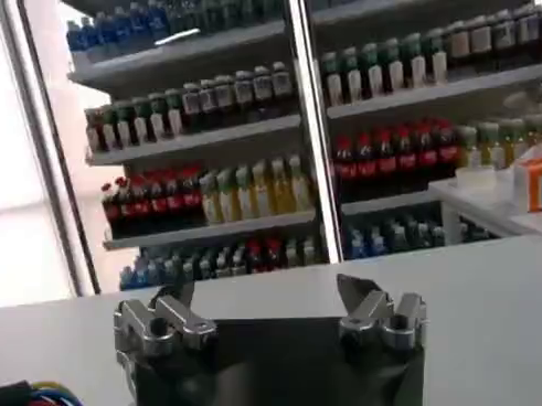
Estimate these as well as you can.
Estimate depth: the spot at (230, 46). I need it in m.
About 1.400 m from the camera.
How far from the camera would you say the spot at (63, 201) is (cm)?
215.6 cm.
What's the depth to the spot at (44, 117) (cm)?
211.0 cm.
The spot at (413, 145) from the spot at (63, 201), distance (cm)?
It's about 195.8 cm.
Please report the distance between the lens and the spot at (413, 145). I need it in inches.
Estimated at 52.4 in.
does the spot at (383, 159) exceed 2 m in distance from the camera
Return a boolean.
false
